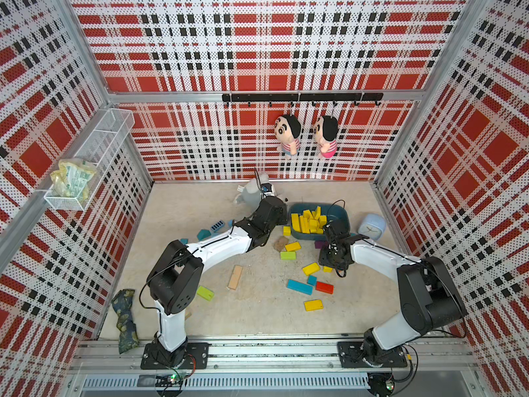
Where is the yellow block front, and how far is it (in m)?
(314, 305), 0.846 m
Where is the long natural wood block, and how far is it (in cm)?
(233, 284), 89.2 cm
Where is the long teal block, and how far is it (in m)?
(296, 286), 0.892 m
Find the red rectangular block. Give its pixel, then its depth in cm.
(327, 289), 88.6 cm
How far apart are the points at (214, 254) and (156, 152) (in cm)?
79.0
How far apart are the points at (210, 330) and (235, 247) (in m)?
0.39
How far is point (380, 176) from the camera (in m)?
1.23
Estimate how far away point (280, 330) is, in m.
0.80
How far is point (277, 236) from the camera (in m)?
1.04
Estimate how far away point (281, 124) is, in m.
0.95
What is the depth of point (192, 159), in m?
1.19
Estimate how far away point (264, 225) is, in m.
0.69
